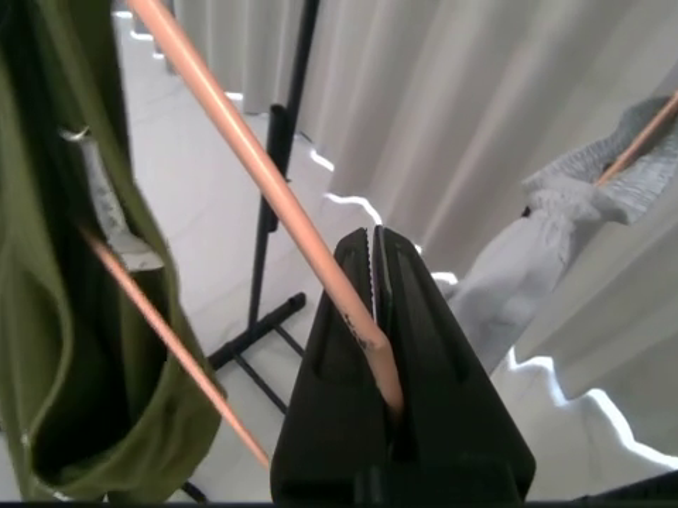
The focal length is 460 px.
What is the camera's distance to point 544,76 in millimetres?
992

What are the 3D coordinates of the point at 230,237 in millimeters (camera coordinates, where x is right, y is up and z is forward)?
(-349, 53, 1472)

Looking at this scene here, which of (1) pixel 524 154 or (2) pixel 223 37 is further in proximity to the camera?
(2) pixel 223 37

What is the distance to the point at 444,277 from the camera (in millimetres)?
1489

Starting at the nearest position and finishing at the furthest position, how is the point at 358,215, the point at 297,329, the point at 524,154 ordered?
the point at 524,154 < the point at 297,329 < the point at 358,215

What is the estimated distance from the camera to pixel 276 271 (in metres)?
1.431

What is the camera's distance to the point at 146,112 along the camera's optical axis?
5.730 feet

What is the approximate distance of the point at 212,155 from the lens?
168.3 centimetres

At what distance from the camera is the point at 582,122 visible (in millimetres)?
992

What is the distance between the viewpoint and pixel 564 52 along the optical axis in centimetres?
94.6

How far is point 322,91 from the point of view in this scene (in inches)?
60.56

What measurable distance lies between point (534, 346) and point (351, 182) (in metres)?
0.797

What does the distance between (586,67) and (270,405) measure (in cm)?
107.2

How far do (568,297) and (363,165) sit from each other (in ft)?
2.460

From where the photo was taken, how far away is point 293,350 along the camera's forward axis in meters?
1.282

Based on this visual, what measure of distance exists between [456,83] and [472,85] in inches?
1.67

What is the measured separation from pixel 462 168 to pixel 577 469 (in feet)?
2.909

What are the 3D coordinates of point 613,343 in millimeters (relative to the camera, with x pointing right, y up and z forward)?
(723, -236, 1189)

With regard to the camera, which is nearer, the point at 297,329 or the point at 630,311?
the point at 630,311

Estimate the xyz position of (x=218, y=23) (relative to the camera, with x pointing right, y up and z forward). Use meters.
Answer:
(-0.441, 0.847, 1.646)

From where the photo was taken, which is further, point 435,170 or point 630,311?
point 435,170

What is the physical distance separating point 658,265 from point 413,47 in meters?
0.806

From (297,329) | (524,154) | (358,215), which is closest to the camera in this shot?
(524,154)
